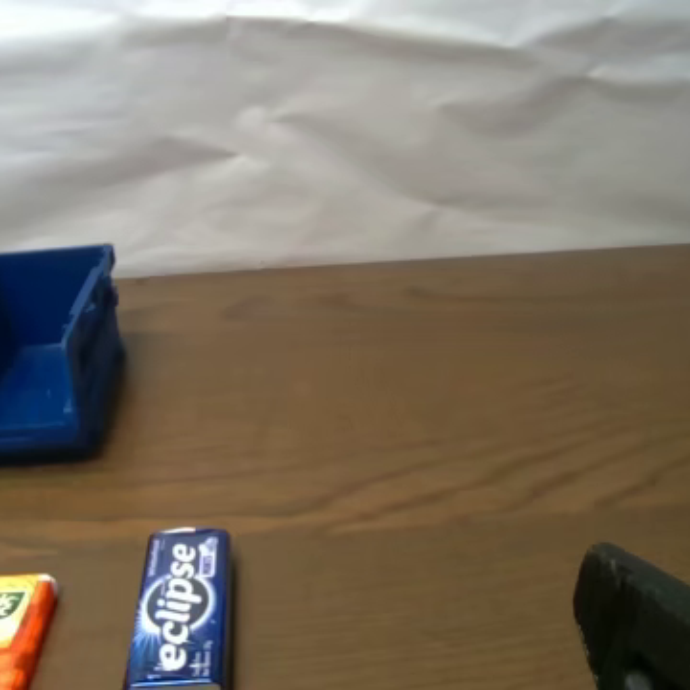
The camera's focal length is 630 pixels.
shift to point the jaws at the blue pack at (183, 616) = Left: 2 inches and down: 6 inches
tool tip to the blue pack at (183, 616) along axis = 4 inches
